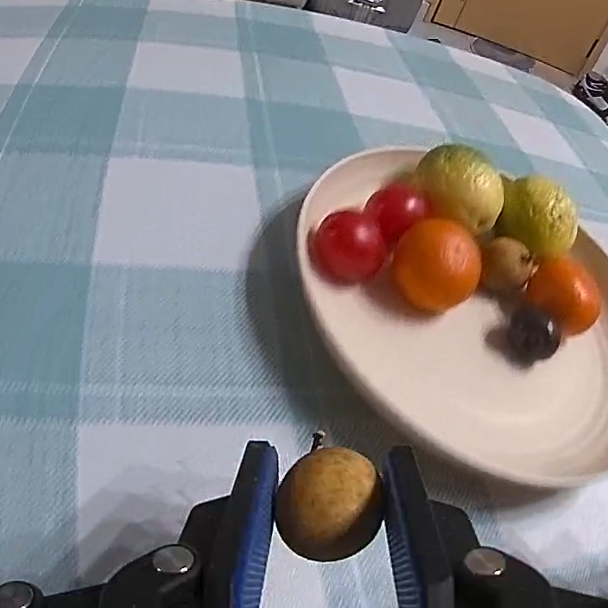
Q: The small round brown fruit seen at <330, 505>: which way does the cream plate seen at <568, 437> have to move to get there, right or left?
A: left
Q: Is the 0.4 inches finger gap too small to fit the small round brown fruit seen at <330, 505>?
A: Yes.
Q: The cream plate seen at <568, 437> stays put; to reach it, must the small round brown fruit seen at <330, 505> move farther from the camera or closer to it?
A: farther
